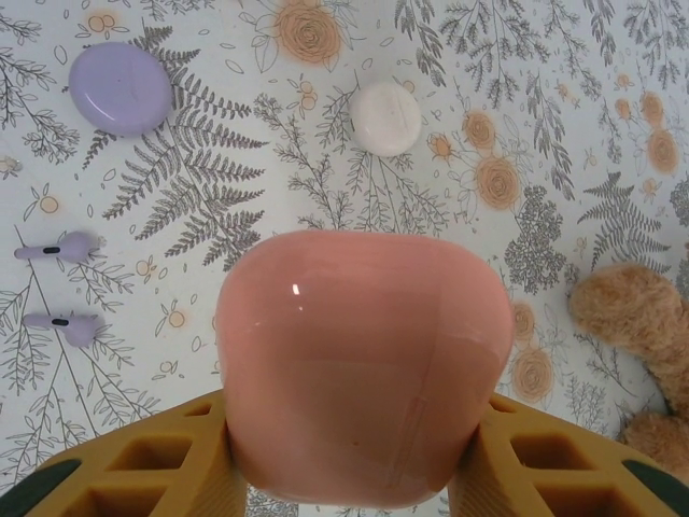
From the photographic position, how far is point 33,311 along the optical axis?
0.216 metres

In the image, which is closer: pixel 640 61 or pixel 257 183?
pixel 257 183

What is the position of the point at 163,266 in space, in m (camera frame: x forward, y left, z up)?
(0.238, 0.103, -0.005)

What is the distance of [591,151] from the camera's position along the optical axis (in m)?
0.360

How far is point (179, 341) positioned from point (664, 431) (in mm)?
362

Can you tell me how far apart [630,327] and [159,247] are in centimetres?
30.4

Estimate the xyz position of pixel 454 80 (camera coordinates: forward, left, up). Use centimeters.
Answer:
(31.8, -8.2, 13.4)

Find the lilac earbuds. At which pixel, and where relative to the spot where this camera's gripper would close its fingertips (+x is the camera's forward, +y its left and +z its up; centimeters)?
[54, 250], offset (11.5, 14.5, 3.8)

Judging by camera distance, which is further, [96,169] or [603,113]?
[603,113]

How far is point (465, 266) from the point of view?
0.061m

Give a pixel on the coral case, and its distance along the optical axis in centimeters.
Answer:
[365, 365], 5.7 centimeters

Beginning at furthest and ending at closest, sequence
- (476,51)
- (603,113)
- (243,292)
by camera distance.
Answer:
(603,113), (476,51), (243,292)

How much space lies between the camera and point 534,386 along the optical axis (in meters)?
0.317

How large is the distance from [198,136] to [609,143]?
341 mm

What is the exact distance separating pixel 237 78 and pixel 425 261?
24.4 cm

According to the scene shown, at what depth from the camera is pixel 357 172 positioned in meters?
0.284

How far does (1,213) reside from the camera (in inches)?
8.45

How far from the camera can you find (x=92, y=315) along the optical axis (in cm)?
22.4

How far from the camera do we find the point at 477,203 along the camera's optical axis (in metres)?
0.315
